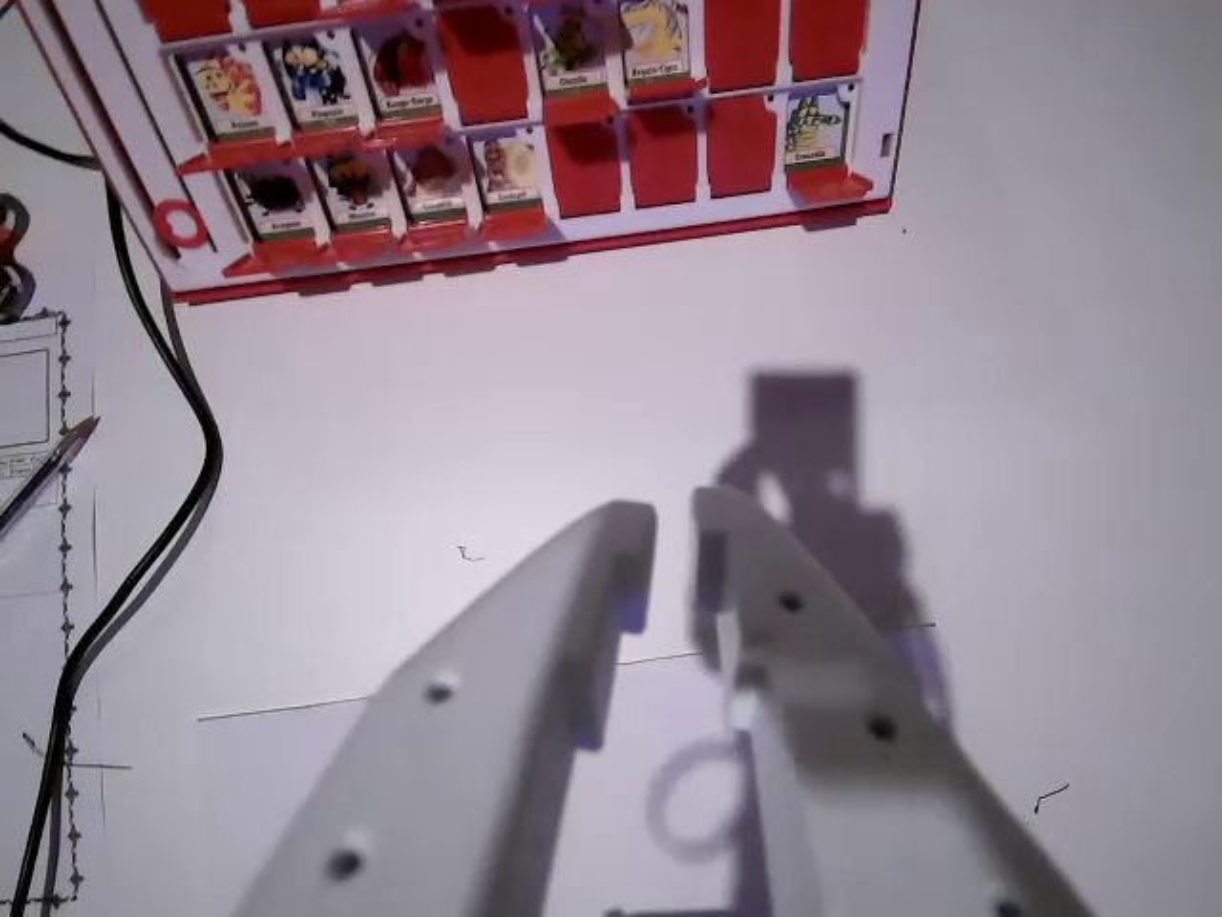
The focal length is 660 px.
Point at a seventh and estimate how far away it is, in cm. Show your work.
Position in the image: (739, 146)
Opposite edges: (707, 147), (774, 147)
Span in pixels = 774 - 707 = 67 px
True span: about 2.7 cm
Depth = focal length * true span / span in pixels = 660 * 2.7 / 67 = 26.6 cm
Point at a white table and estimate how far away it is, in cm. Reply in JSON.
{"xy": [1070, 383], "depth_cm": 28.1}
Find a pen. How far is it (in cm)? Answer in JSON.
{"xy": [46, 472], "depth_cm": 27.8}
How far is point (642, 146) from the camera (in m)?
0.26
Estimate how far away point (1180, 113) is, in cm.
29.7
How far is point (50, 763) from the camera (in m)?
0.26
